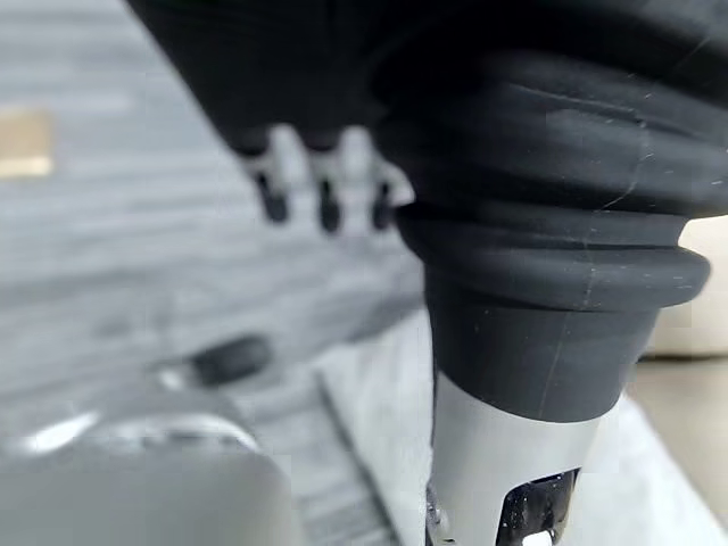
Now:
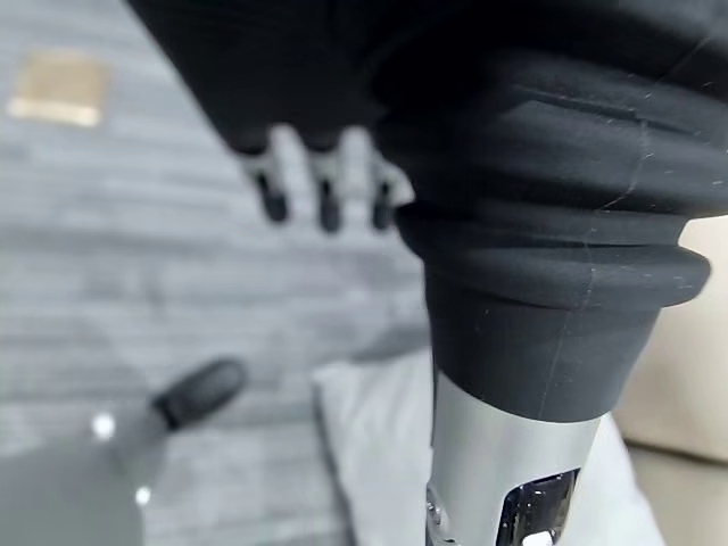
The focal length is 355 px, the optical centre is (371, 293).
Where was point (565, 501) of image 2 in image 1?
on the gripper
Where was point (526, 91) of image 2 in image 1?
on the gripper
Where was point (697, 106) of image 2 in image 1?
on the gripper
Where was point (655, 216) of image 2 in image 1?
on the gripper
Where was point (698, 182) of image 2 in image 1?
on the gripper
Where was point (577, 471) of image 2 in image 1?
on the gripper
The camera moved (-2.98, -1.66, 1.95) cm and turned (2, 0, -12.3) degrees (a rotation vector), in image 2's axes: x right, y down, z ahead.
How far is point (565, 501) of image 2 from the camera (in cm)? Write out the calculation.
Same point in image 1: it moves with the camera, so can't triangulate
Depth ≈ 10.3 cm
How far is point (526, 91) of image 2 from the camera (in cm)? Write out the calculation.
Same point in image 1: it moves with the camera, so can't triangulate
Depth ≈ 6.1 cm
